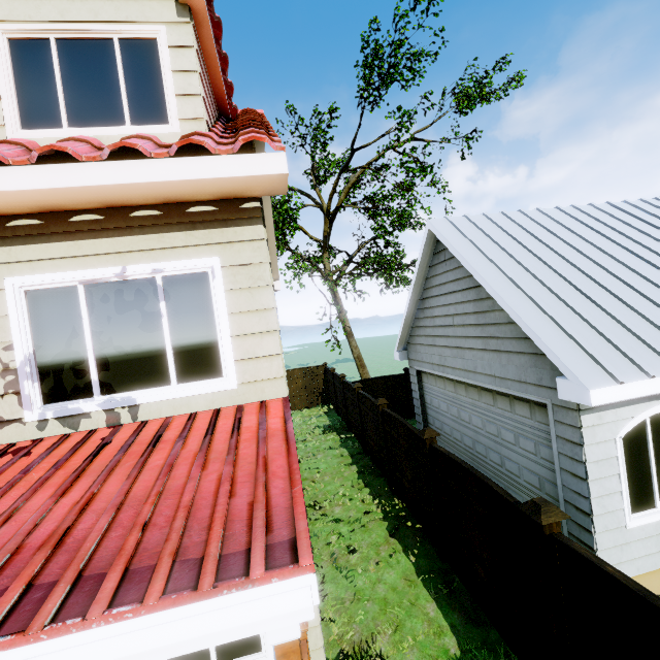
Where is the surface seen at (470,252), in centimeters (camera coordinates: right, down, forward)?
(275, -152, 645)

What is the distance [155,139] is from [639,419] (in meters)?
7.09

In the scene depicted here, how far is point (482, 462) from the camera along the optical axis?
24.2 ft

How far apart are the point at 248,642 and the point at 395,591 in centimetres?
301

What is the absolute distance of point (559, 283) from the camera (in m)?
5.71

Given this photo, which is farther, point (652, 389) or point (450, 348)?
point (450, 348)

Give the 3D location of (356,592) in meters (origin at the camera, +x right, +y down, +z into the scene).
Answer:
(0.45, 4.50, 5.65)

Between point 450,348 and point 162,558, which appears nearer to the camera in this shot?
point 162,558

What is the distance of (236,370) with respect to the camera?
11.5 ft

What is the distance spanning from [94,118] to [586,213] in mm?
9458

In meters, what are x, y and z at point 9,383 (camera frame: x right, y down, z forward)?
(-3.08, 0.51, 3.17)

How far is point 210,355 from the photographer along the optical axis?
352cm

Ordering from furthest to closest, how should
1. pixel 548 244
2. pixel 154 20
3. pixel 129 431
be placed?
1. pixel 548 244
2. pixel 154 20
3. pixel 129 431

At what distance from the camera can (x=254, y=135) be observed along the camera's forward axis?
9.78ft

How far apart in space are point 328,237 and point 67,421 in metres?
18.2

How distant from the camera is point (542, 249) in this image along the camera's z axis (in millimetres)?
6551

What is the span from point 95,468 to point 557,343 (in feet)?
18.1

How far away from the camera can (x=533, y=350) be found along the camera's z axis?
17.3 feet

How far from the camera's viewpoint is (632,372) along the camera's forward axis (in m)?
4.27

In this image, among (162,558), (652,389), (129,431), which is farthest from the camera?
(652,389)

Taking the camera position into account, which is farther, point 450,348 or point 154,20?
point 450,348

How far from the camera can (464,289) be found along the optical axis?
22.8ft

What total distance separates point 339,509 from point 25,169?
8456 mm
